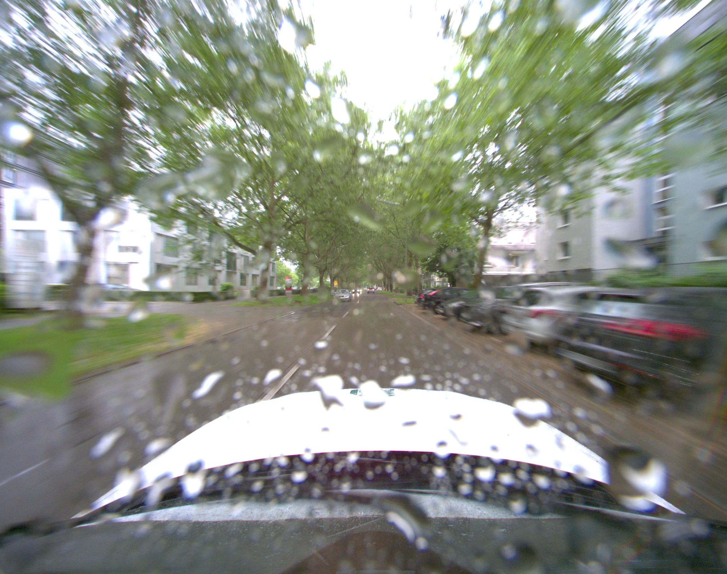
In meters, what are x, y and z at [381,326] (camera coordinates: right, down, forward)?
(0.49, 1.56, 10.37)

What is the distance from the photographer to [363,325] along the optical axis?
35.6ft

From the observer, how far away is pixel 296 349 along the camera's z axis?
22.2 feet

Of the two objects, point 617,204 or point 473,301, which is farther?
point 617,204

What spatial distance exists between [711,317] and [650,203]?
77.5ft

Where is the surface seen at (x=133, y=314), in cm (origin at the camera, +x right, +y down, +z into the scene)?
(-1089, 134, 1258)

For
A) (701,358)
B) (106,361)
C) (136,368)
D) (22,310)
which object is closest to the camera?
(701,358)

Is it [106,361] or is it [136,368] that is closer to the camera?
[106,361]

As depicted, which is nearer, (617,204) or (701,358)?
(701,358)

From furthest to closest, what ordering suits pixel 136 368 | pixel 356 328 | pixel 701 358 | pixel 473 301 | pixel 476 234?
pixel 476 234 > pixel 356 328 > pixel 473 301 > pixel 136 368 > pixel 701 358

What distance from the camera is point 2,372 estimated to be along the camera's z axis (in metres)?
4.76

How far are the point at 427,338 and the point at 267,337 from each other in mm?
5147

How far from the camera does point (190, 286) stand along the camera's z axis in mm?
36490

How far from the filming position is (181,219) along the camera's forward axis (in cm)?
1006

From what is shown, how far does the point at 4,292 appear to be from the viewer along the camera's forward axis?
35.4 ft

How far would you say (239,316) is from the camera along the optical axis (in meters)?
14.7

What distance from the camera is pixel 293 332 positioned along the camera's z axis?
9.52 metres

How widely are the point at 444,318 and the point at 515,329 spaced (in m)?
6.04

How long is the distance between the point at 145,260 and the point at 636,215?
148 feet

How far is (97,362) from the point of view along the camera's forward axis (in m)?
5.80

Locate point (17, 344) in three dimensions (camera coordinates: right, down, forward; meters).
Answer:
(-8.41, 1.39, 6.52)

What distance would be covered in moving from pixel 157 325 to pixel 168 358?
13.8 ft

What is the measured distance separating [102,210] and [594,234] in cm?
2759
